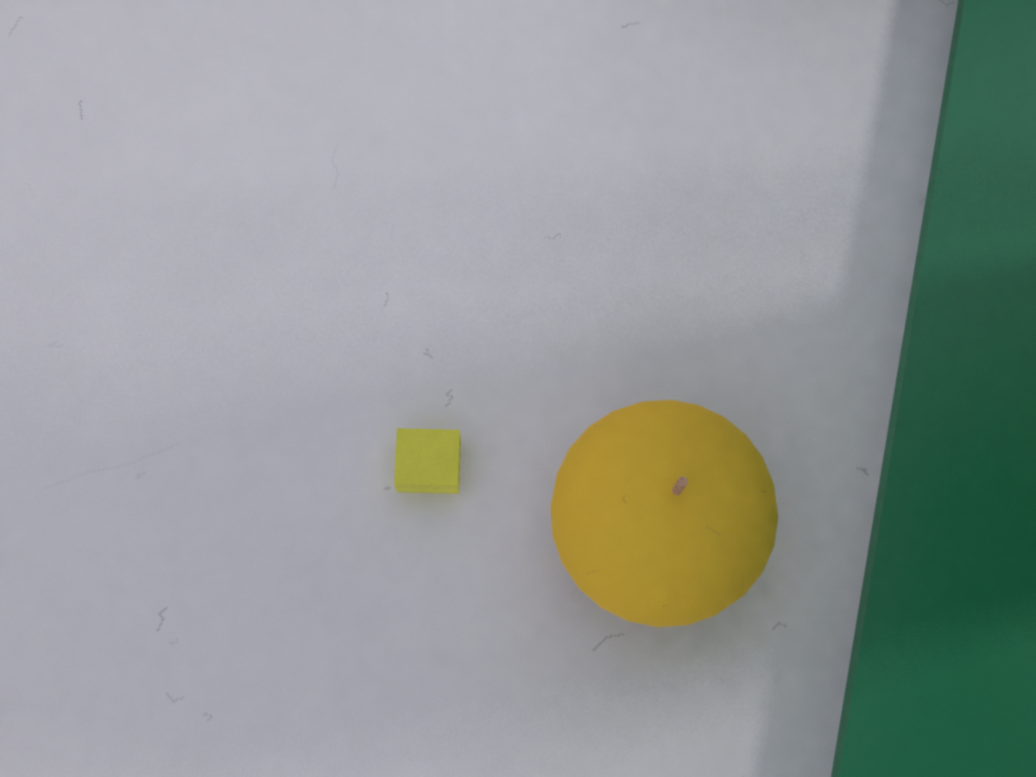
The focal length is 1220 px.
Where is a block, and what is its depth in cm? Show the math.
Pixel: (427, 461)
Opposite edges: (395, 460), (460, 461)
Size in the image = sqrt((460 - 395)**2 + (461 - 460)**2) = 65 px
Physical size ~ 1.9 cm
Depth = focal length * physical size / size in the image = 1220 * 1.9 / 65 = 35.7 cm
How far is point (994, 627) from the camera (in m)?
0.346
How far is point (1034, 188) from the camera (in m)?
0.386
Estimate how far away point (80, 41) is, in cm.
40.7
